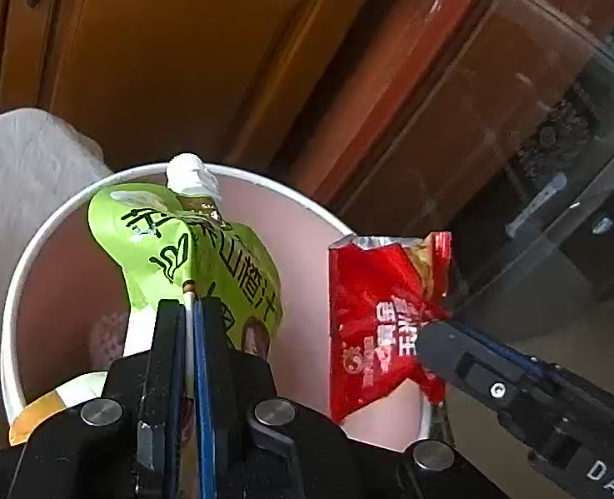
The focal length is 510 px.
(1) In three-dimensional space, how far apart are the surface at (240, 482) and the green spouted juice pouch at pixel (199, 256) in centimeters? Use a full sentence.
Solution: In the real scene, the surface at (240, 482) and the green spouted juice pouch at pixel (199, 256) are separated by 6.6 cm, point to point.
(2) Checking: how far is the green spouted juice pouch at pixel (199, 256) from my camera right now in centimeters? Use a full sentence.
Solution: The green spouted juice pouch at pixel (199, 256) has a depth from the camera of 12.8 cm.
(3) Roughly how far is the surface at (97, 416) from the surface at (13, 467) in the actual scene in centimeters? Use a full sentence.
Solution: The distance of the surface at (97, 416) from the surface at (13, 467) is about 1.7 cm.
